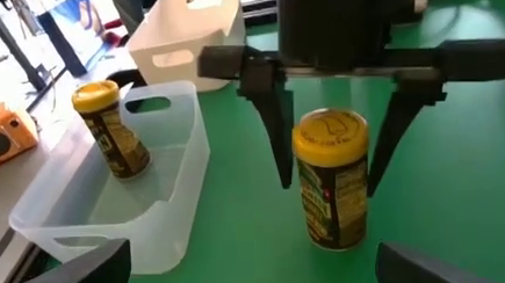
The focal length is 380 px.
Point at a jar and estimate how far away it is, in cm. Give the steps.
Location: (331, 180)
Opposite edges: (300, 179), (367, 179)
Size in the image = 367 − 300 = 67 px
Actual size ≈ 4.5 cm
Depth = focal length × actual size / size in the image = 380 × 4.5 / 67 = 25.5 cm
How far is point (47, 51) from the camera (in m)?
3.11
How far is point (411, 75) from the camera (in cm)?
21.3
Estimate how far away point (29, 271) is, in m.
0.38
